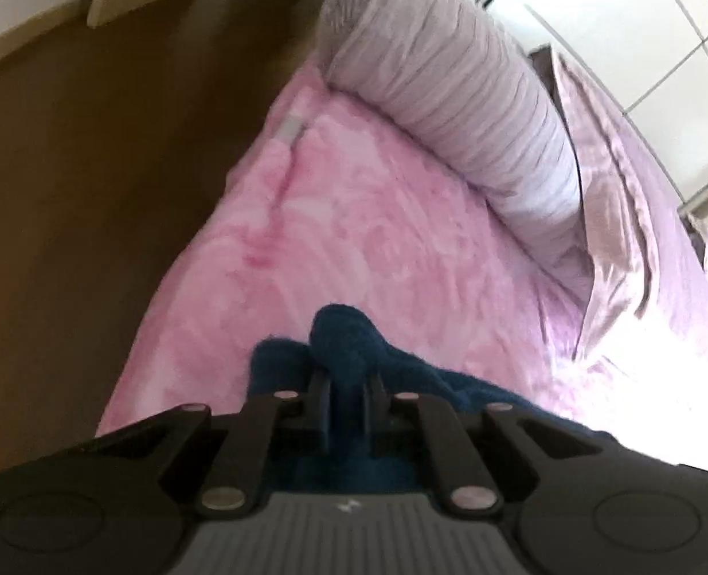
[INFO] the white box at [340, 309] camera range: not visible
